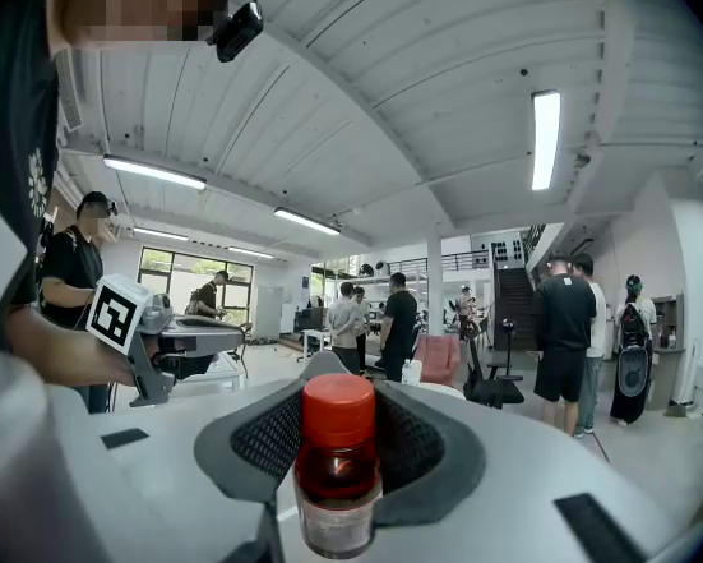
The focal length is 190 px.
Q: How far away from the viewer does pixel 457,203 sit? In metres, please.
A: It's 2.78 metres away.
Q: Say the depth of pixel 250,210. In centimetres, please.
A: Somewhere near 320 centimetres.
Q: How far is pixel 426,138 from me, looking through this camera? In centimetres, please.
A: Roughly 165 centimetres from the viewpoint.
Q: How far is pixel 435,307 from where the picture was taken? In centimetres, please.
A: Maybe 338 centimetres.
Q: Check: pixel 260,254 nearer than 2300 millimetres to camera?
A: nope
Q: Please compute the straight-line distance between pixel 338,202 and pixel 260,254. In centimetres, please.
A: It's about 310 centimetres.
